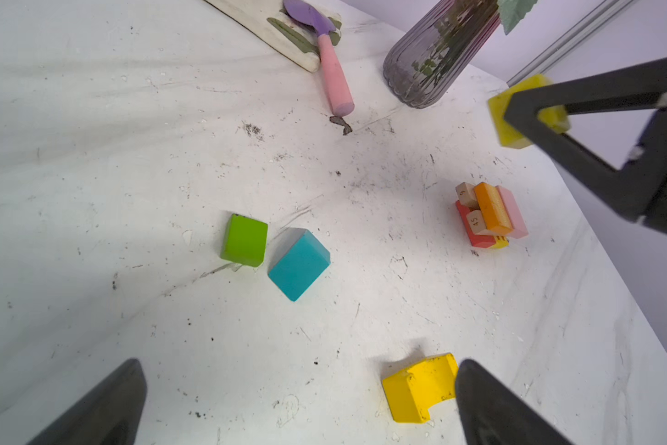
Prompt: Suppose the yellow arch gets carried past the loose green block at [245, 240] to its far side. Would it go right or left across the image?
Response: Left

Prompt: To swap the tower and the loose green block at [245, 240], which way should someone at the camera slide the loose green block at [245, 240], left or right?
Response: Right

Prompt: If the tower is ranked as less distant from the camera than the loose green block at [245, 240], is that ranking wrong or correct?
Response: Wrong

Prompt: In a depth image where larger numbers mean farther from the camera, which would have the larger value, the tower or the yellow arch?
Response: The tower

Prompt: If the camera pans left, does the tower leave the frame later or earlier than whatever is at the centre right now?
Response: Earlier

